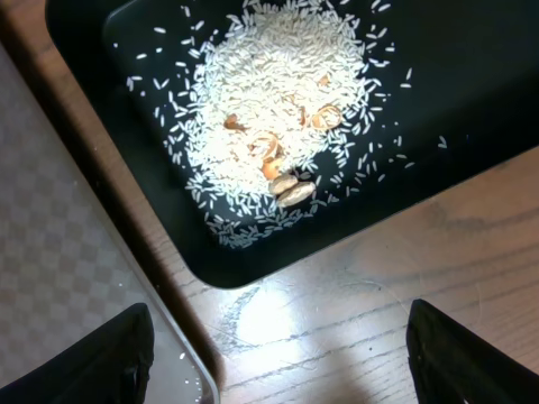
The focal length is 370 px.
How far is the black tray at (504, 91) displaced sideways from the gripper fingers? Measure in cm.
14.2 right
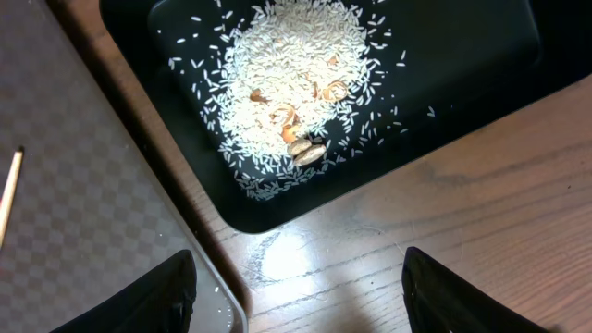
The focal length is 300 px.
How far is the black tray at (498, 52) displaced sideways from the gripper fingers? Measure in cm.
14.9 right
